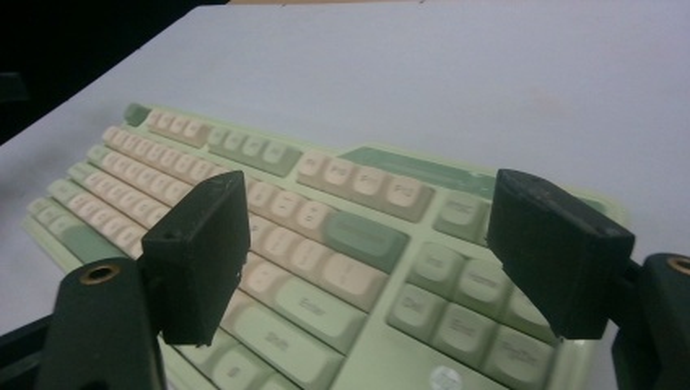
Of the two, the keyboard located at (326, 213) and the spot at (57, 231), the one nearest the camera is the keyboard located at (326, 213).
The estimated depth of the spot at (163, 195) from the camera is 228 millimetres.
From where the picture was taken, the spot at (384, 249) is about 151 millimetres away.
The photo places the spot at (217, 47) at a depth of 437 millimetres.
